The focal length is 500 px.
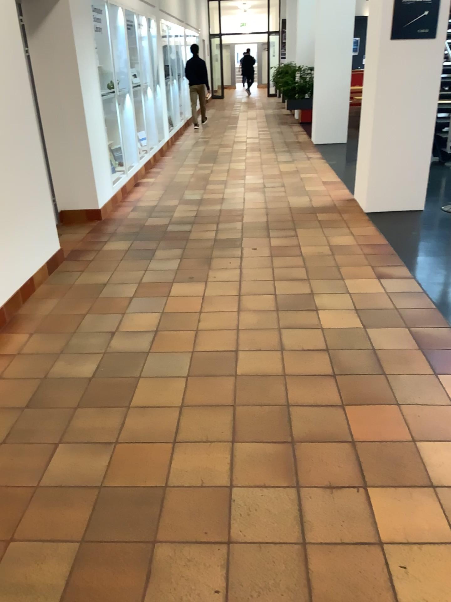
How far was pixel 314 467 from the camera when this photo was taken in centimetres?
198

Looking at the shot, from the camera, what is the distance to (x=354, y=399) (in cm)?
238

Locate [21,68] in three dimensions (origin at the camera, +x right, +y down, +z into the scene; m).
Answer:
(-1.37, -1.53, 3.39)

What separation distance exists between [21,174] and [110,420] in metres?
2.05

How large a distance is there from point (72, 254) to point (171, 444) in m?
2.70

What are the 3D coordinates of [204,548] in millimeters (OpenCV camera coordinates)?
(-67, 840, 1665)

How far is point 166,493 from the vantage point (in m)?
1.89

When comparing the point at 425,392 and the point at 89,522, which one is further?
the point at 425,392

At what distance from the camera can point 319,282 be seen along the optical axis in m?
3.64

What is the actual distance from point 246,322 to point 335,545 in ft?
5.33

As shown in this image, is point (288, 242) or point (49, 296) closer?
point (49, 296)

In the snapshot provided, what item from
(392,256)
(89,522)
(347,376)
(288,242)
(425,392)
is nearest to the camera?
(89,522)

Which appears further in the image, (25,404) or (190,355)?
(190,355)

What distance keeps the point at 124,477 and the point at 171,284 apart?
1905 mm

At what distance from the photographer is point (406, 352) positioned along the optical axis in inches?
108

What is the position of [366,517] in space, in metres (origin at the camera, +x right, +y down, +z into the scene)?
(0.50, 0.78, 1.76)

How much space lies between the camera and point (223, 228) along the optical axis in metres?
4.83

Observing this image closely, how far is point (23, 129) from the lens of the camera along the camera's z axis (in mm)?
3463

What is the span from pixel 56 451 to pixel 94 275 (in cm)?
202

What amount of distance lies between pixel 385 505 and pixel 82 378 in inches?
62.6

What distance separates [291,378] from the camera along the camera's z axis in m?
2.56

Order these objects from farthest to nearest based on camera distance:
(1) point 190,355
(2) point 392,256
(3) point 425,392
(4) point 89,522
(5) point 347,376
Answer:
(2) point 392,256 > (1) point 190,355 > (5) point 347,376 > (3) point 425,392 > (4) point 89,522

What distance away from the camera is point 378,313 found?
10.4ft
